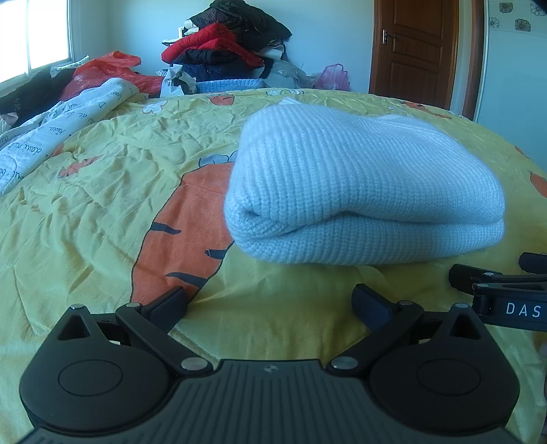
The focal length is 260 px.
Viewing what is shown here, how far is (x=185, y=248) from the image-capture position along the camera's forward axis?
179 mm

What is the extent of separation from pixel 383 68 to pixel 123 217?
8.144 feet

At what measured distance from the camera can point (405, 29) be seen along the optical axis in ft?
5.080

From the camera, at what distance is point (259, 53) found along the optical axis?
5.152 feet

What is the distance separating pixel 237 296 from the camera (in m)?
0.148

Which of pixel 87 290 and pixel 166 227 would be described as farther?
pixel 166 227

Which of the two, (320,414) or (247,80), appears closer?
(320,414)

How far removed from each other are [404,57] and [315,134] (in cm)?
250.1

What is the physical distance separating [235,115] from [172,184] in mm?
265

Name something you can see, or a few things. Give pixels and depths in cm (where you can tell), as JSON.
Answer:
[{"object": "brown door", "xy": [417, 48], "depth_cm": 164.0}, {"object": "orange bag", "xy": [109, 68], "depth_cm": 69.0}, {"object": "yellow bedspread", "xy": [85, 219], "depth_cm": 20.0}, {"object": "white printed quilt", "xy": [51, 137]}, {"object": "light blue knitted sweater", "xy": [362, 184], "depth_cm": 12.9}]

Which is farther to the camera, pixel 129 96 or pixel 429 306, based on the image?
pixel 129 96

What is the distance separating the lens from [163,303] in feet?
0.363

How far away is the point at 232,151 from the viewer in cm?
30.3

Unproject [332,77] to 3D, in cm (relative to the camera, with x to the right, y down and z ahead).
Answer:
(50.3, -121.5, 176.2)

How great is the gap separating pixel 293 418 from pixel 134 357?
45 mm

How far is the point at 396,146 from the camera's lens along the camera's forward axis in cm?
16.7

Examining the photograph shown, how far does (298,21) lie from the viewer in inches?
67.03

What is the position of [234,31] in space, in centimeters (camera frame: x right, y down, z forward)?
(-25.1, -140.2, 141.8)
